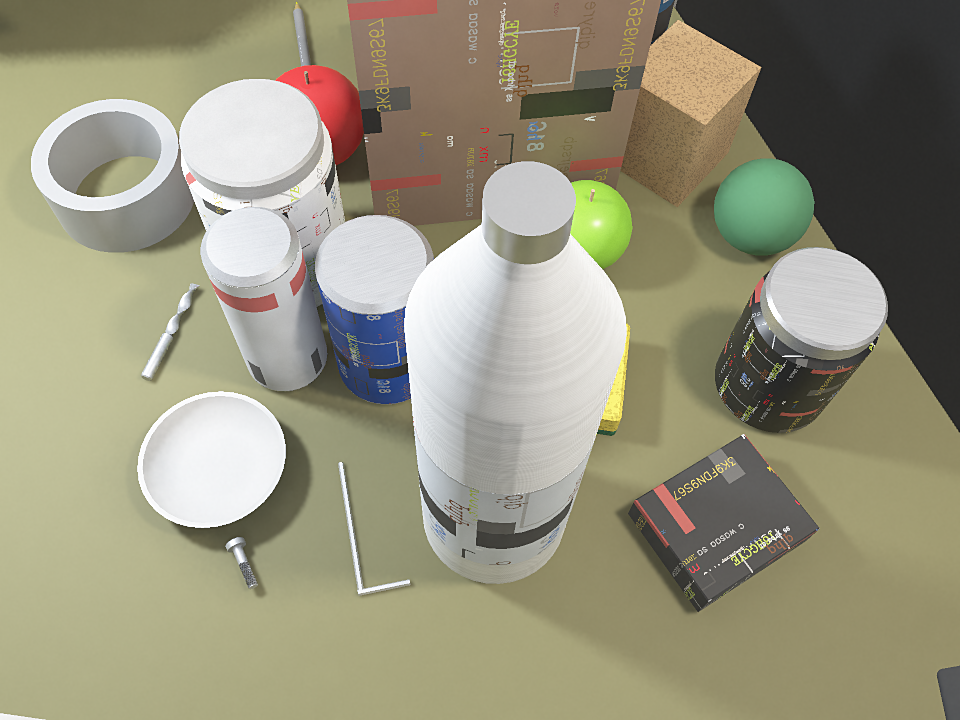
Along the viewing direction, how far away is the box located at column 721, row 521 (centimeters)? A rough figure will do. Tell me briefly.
Looks like 55 cm.
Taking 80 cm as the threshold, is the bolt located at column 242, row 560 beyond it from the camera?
No.
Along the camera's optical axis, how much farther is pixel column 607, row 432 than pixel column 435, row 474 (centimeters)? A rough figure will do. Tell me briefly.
Pixel column 607, row 432 sits 16 cm further back.
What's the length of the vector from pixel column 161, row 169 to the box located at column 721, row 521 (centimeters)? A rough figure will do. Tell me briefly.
My estimate is 43 cm.
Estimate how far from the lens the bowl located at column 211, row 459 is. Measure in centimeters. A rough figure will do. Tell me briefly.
It's 58 cm away.
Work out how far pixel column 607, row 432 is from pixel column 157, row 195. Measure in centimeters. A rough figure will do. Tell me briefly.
34 cm or so.
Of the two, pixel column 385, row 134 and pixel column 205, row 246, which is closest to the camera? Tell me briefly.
Pretty sure it's pixel column 205, row 246.
